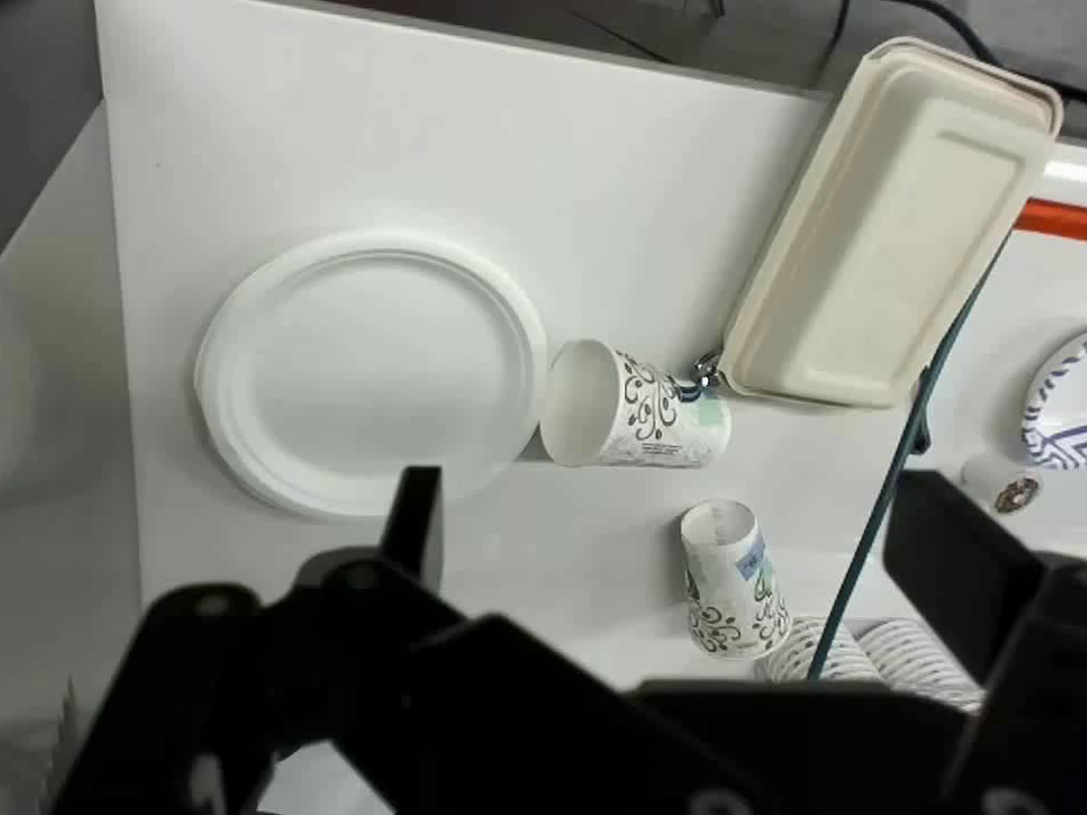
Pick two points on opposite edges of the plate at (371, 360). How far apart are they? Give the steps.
Actual size ≈ 22.2 cm
Edges: (203, 411), (542, 331)
Apparent size = √((542 − 203)² + (411 − 331)²) = 348 px
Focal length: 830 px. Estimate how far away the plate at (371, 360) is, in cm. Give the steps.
Depth = focal length × actual size / apparent size = 830 × 22.2 / 348 = 52.9 cm
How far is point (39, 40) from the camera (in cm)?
32.3
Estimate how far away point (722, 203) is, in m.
0.538
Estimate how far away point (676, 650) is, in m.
0.790
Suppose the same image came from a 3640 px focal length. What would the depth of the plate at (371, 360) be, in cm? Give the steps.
Depth = focal length × actual size / apparent size = 3640 × 22.2 / 348 = 232.2 cm
